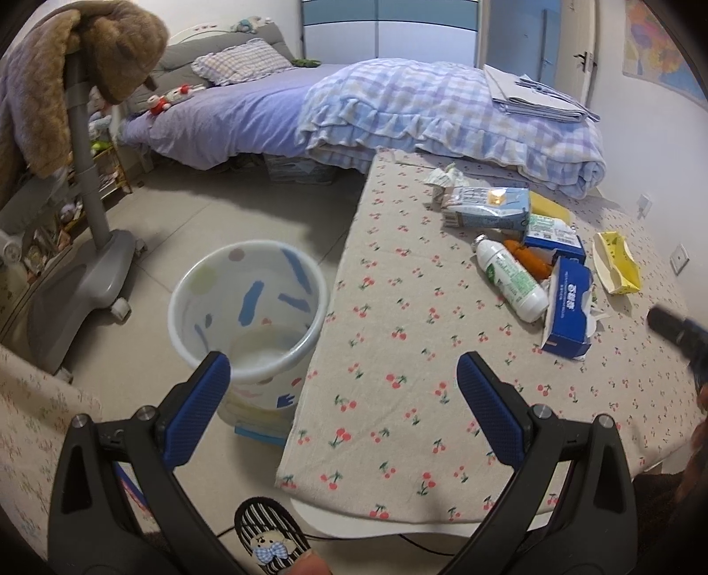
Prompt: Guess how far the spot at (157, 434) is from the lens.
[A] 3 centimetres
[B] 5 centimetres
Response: [B]

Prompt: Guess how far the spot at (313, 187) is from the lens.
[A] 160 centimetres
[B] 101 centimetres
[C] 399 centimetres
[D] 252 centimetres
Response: [B]

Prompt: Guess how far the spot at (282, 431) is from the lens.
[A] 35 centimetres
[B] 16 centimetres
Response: [A]

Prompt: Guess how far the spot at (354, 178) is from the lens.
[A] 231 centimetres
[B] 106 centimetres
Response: [B]

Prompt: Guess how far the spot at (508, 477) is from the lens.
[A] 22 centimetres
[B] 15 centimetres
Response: [B]

